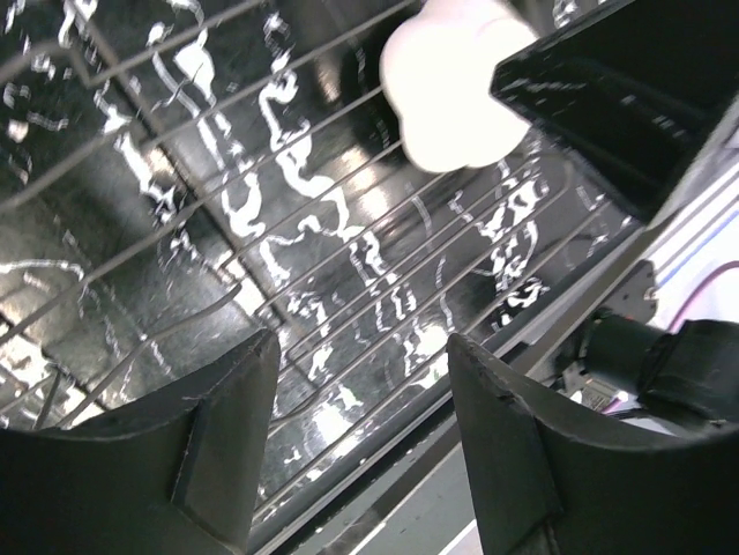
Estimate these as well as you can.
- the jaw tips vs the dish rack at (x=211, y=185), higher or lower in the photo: lower
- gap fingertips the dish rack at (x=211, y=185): 5.1 in
